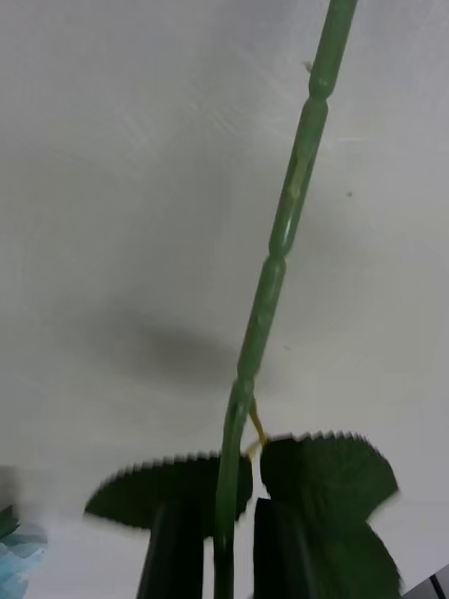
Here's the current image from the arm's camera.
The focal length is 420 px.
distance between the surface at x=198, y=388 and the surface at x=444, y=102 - 15.1 centimeters
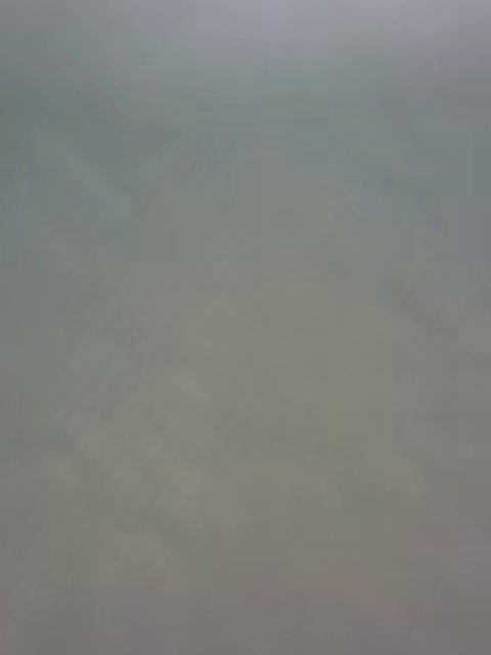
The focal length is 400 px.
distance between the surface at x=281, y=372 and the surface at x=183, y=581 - 16.5 centimeters
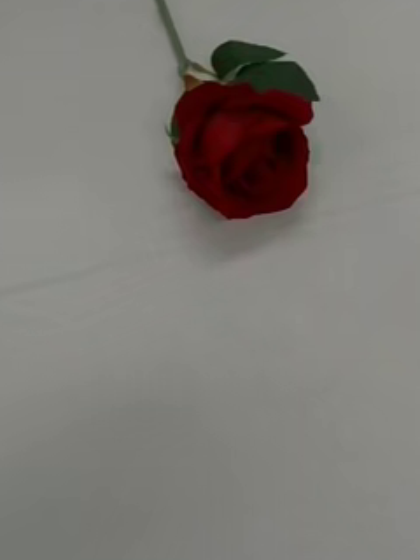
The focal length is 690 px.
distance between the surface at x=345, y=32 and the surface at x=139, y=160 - 18.3 centimeters
